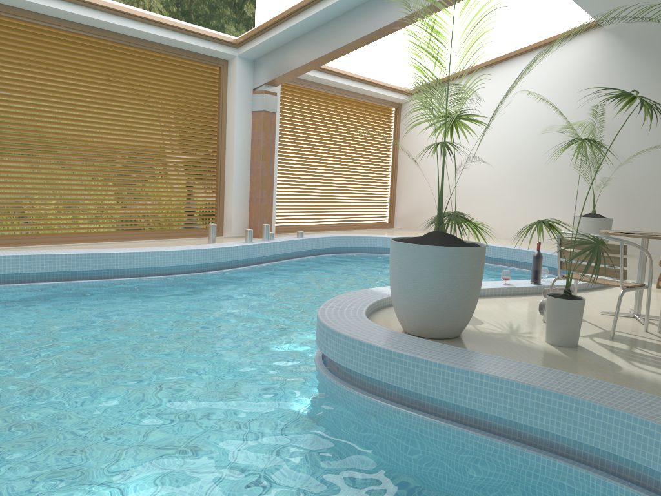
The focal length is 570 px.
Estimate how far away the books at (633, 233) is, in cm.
480.2
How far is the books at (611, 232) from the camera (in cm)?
487.7
